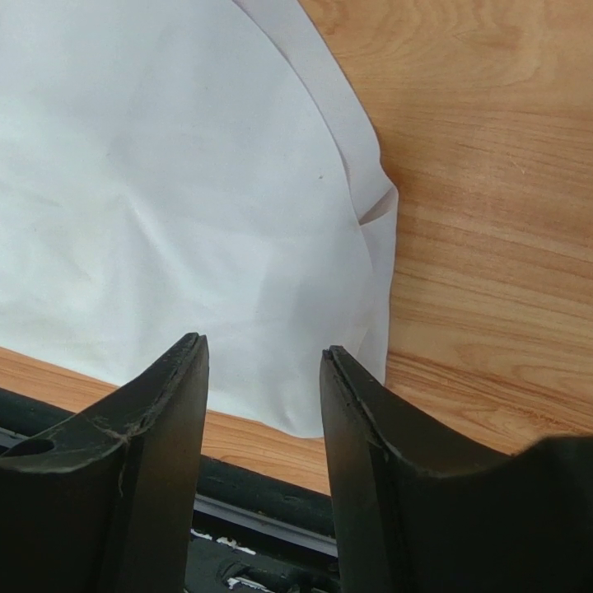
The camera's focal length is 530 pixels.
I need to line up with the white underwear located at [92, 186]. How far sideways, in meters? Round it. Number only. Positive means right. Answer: -0.06
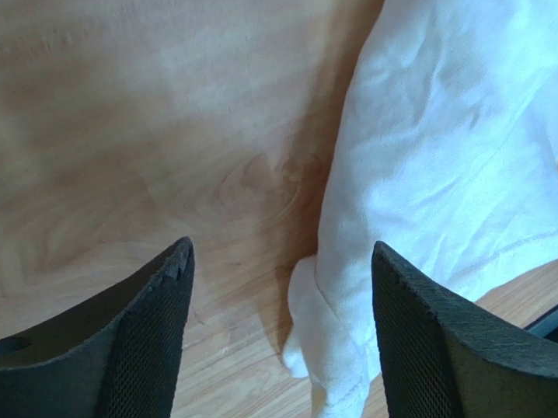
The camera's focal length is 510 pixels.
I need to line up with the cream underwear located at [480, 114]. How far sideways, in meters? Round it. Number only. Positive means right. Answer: 0.07
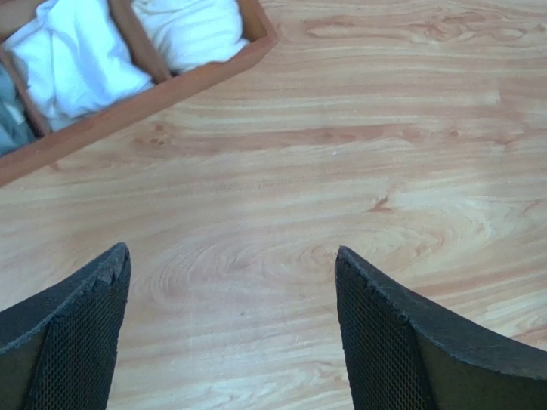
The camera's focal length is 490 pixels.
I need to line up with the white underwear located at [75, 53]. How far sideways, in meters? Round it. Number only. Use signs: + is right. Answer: -0.10
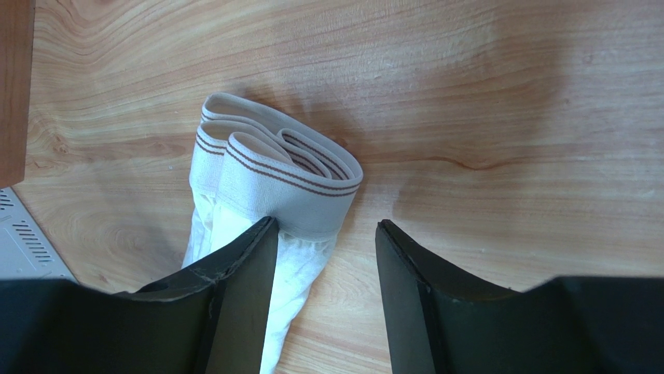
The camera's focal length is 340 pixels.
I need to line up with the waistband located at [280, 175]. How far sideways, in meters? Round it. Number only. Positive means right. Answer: -0.02
